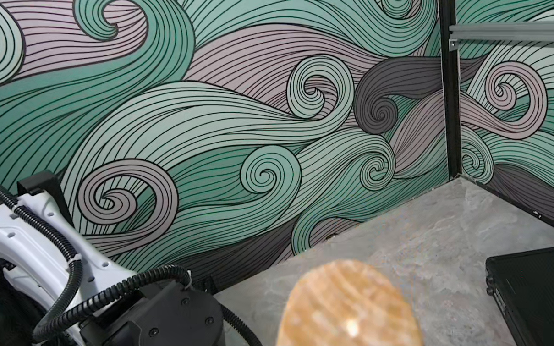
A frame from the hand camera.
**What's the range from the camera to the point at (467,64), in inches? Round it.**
The depth is 28 in.

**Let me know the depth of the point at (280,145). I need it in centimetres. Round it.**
It's 74 cm away.

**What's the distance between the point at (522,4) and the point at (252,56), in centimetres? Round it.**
Approximately 57 cm.

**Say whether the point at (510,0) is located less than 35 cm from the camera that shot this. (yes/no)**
No

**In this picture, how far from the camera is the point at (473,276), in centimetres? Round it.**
That's 56 cm.

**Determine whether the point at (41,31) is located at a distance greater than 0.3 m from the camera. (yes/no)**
Yes

